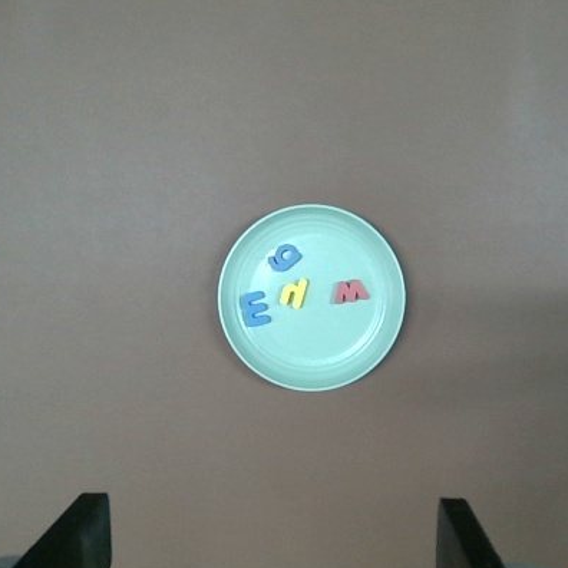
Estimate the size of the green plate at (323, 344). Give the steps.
True size ~ 20.1 cm
Opposite edges: (245, 232), (377, 363)
Size in pixels = sqrt((377 - 245)**2 + (363 - 232)**2) = 186 px
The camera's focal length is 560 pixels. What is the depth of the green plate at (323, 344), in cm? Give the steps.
Depth = focal length * true size / size in pixels = 560 * 20.1 / 186 = 60.5 cm
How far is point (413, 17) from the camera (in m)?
0.587
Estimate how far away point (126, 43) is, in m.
0.590
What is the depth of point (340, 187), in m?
0.608
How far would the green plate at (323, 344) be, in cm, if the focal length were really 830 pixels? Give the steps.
Depth = focal length * true size / size in pixels = 830 * 20.1 / 186 = 89.7 cm
